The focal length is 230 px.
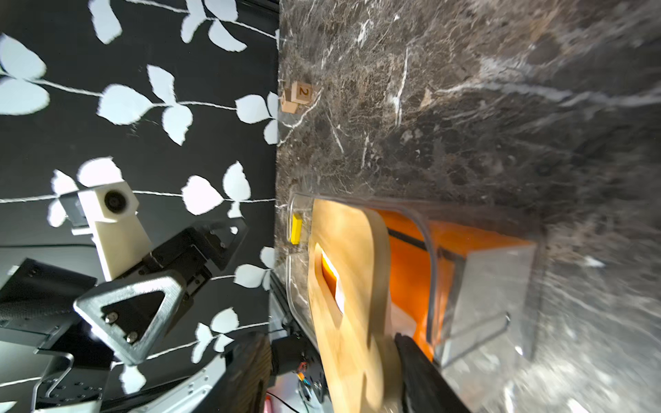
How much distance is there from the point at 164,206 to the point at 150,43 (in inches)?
14.04

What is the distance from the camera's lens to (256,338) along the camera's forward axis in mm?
88

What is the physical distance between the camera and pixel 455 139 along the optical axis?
193mm

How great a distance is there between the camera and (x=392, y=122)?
0.256 m

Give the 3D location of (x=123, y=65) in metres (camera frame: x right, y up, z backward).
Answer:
(-0.459, 0.308, -0.519)

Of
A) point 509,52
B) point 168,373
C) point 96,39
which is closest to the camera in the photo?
point 509,52

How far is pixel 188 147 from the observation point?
23.72 inches

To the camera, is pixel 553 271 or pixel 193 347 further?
pixel 193 347

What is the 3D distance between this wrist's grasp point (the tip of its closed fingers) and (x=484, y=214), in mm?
146

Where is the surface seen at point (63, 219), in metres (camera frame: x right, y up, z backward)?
(-0.587, -0.014, -0.513)

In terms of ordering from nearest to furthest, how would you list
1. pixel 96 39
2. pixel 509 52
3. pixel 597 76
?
1. pixel 597 76
2. pixel 509 52
3. pixel 96 39

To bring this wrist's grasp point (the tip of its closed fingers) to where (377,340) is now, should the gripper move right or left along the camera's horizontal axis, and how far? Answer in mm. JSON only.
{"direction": "right", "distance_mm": 18}

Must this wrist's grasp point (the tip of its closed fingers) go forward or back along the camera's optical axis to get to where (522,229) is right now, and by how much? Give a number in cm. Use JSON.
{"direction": "forward", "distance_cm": 5.8}

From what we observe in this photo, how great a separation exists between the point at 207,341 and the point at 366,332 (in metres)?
0.789

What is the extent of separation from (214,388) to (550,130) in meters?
0.206

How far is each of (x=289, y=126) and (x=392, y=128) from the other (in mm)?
361

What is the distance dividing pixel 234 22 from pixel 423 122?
0.646 meters

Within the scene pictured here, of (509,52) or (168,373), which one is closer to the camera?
(509,52)

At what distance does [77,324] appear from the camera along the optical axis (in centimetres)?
23.4

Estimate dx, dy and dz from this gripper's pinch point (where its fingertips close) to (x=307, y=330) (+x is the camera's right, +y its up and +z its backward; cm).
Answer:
(-4.0, -16.9, -36.7)

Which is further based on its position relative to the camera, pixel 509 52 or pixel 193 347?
pixel 193 347

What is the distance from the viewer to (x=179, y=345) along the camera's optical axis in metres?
0.665

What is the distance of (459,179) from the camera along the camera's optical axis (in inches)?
7.51

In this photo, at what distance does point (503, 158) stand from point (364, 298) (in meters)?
0.145

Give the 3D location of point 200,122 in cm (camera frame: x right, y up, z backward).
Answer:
(-33.2, 22.0, -60.8)

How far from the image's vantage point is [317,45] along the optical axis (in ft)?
1.359

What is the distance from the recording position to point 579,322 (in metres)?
0.131
